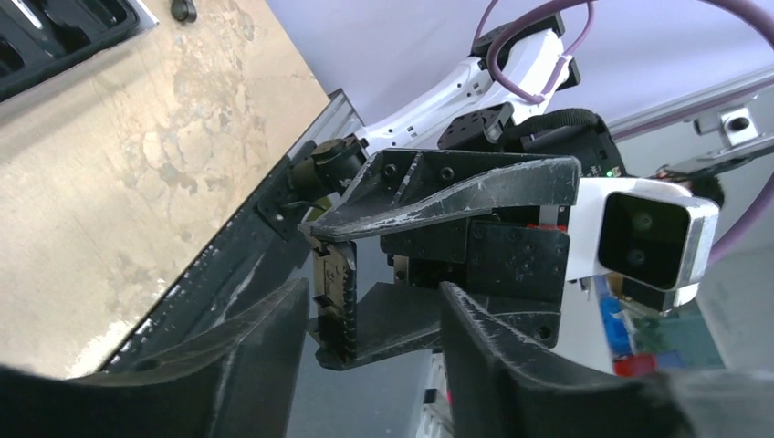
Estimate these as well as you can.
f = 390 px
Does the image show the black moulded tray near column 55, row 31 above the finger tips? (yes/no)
Yes
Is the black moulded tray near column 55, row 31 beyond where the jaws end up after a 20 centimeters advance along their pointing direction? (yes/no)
Yes
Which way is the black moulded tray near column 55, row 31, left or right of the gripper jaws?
Left
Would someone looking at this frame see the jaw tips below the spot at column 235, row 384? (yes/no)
No
